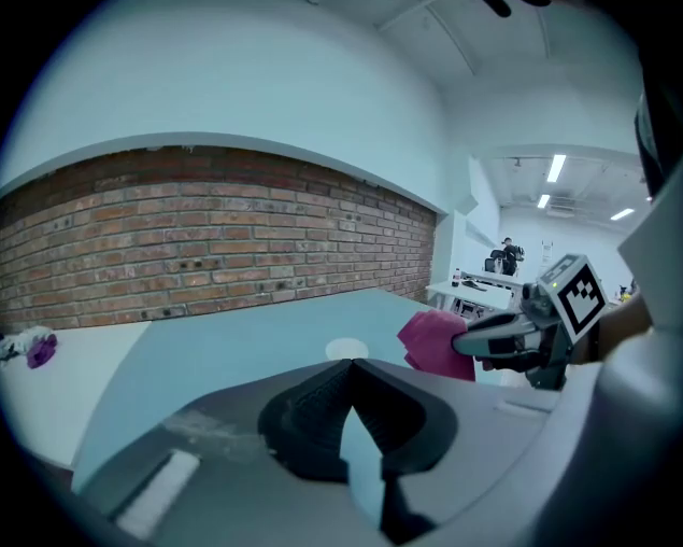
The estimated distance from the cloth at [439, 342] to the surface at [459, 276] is 1.29 meters.
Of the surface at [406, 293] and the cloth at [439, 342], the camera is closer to the cloth at [439, 342].
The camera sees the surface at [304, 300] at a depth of 0.77 meters.
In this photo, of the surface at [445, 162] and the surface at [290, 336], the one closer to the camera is the surface at [290, 336].
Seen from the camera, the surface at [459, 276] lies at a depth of 1.16 meters.
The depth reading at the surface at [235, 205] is 0.55 meters.
